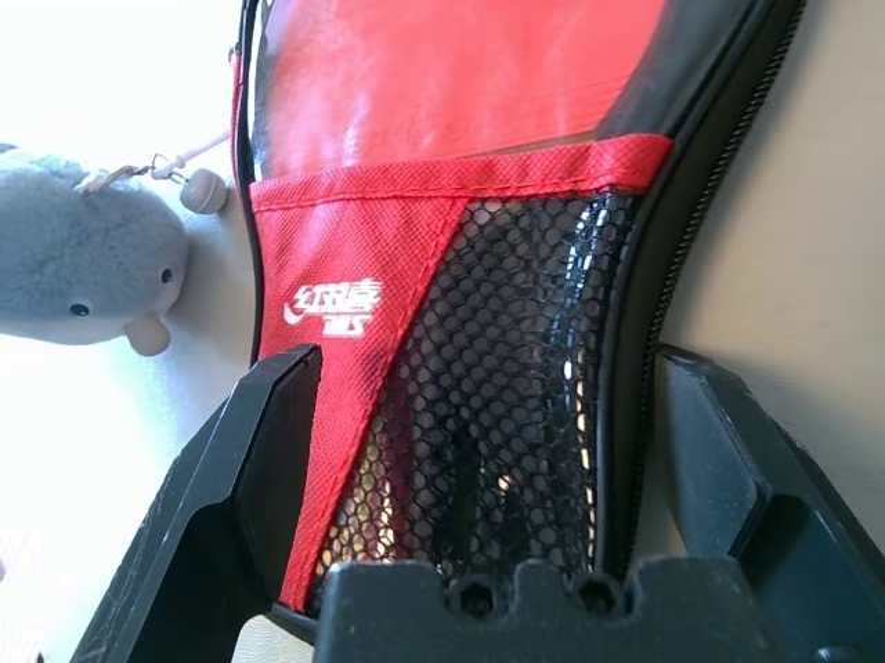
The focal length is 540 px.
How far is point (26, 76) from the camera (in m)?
0.417
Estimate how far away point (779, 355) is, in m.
0.104
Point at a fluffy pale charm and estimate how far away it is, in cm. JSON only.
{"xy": [82, 254], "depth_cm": 19.0}
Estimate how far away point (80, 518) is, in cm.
23.8
